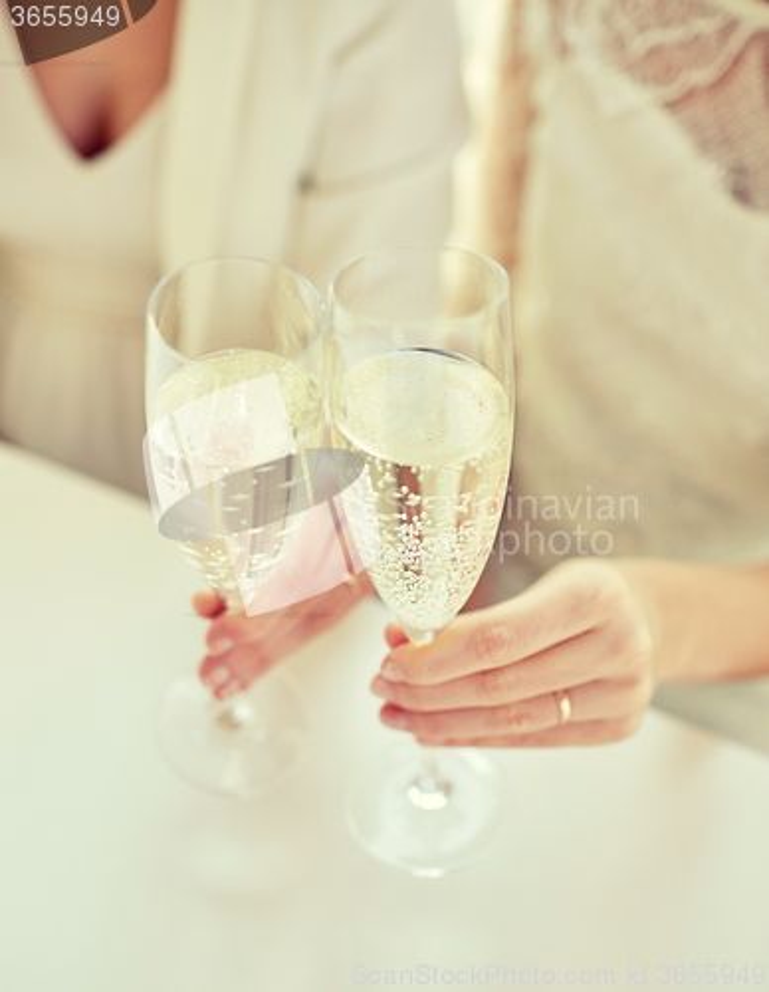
- depth from camera for the champagne glass stem at (431, 764)
Options: 560 millimeters | 325 millimeters
- 560 millimeters
- Let me know whether the point at (90, 683) is farther from the camera than 310 millimeters.
Options: Yes | No
- Yes
- Please determine how far apart the champagne glass base at (421, 820) and the champagne flute at (423, 504) are.
Options: 169 millimeters | 39 millimeters | 104 millimeters | 63 millimeters
- 169 millimeters
- What's the length of the vector from the point at (310, 772) to the champagne glass stem at (431, 764)?
Options: 51 millimeters | 90 millimeters
- 51 millimeters
- How far away from the viewer does the champagne glass base at (421, 820) sit?
Options: 309 millimeters | 545 millimeters
- 545 millimeters
- Where along the depth axis is the champagne flute at (423, 504), counting from the camera?
Options: 295 millimeters | 430 millimeters | 202 millimeters | 139 millimeters
- 430 millimeters
- Tell me how far into the scene the point at (540, 558) sits, measured from the camera.
Options: 1378 millimeters | 747 millimeters
- 747 millimeters
